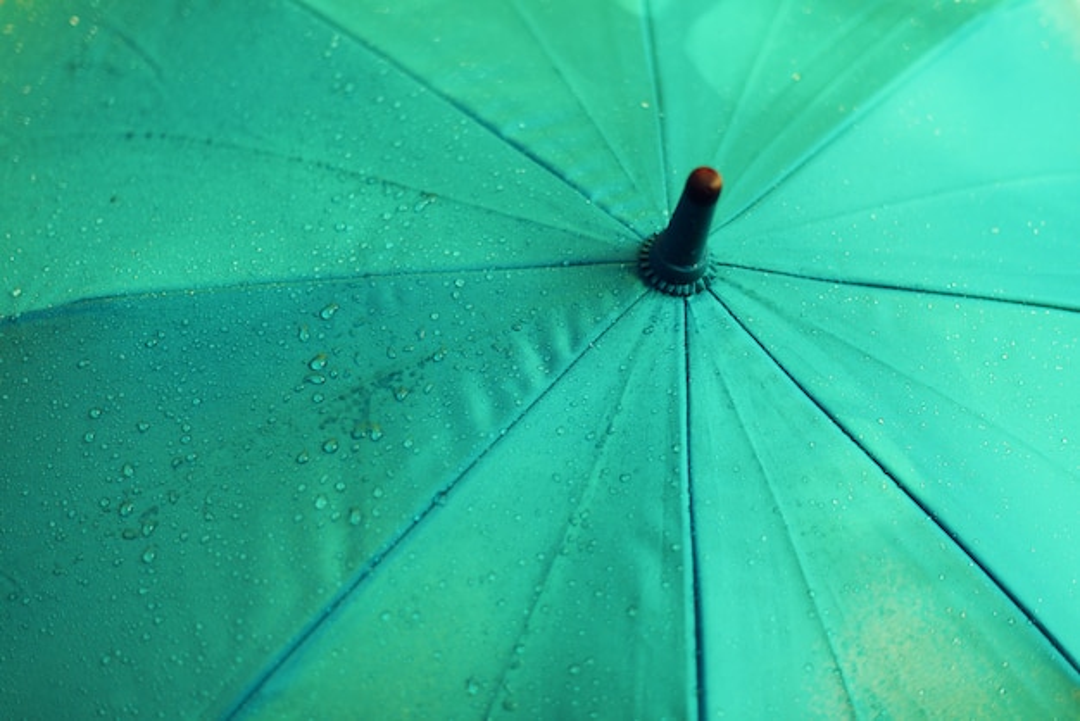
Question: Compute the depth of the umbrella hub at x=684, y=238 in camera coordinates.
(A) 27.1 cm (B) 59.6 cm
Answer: (B)

